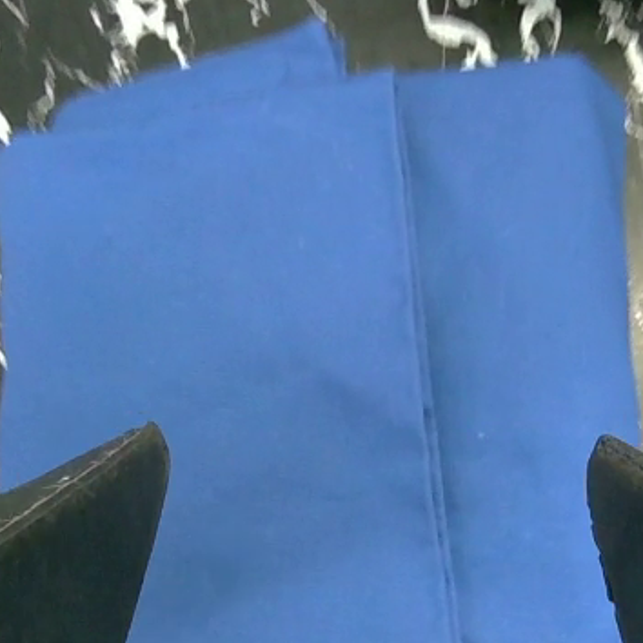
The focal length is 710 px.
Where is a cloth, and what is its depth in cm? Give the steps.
Location: (355, 284)
Edge pixels: (0, 439), (635, 408)
Apparent span = √((635 − 0)² + (439 − 408)²) = 636 px
True span ≈ 25.1 cm
Depth = focal length × true span ÷ apparent span = 710 × 25.1 ÷ 636 = 28.0 cm
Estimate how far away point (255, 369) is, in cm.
27.0
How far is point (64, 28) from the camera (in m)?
0.383
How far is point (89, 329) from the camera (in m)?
0.281
